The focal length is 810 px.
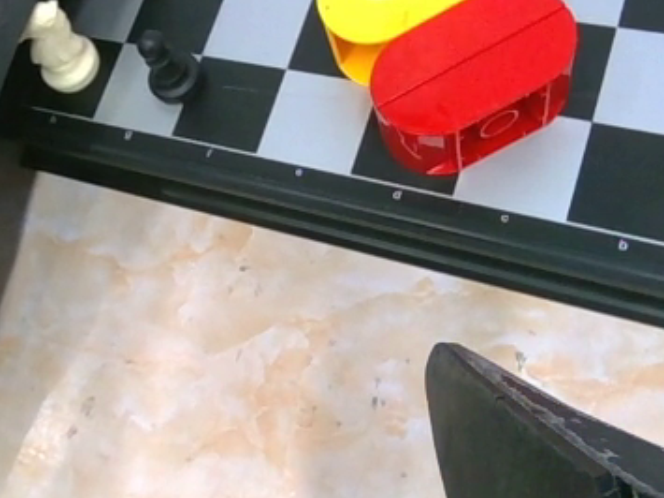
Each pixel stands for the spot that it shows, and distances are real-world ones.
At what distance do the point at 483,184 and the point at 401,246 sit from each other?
0.042 metres

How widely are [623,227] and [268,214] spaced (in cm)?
12.7

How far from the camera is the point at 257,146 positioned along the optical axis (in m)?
0.296

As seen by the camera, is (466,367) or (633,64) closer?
(466,367)

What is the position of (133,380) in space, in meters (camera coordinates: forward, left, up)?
(0.317, 0.080, -0.053)

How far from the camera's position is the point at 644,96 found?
0.910 feet

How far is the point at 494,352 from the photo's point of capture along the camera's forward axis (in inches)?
11.72

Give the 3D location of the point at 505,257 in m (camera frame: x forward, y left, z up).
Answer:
(0.276, -0.055, -0.003)

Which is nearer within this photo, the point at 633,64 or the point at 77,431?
the point at 633,64

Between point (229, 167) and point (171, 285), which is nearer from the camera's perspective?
point (229, 167)

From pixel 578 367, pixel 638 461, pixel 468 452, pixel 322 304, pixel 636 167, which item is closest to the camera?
pixel 638 461

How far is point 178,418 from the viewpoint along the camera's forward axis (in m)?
0.310

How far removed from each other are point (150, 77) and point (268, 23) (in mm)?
50

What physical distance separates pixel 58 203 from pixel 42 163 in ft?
0.069

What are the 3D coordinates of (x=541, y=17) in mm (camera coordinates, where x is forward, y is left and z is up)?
(256, -62, 70)

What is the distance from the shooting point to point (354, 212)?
11.28 inches

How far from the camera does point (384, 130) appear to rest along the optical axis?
10.79 inches

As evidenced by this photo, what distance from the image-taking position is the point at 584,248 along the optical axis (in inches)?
10.52

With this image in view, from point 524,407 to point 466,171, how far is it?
0.175 meters

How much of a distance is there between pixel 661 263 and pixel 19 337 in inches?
9.63

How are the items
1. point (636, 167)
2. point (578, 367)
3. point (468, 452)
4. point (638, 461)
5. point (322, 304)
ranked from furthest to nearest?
point (322, 304)
point (578, 367)
point (636, 167)
point (468, 452)
point (638, 461)

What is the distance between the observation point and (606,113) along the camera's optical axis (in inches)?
10.94

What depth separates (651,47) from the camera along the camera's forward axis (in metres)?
0.282
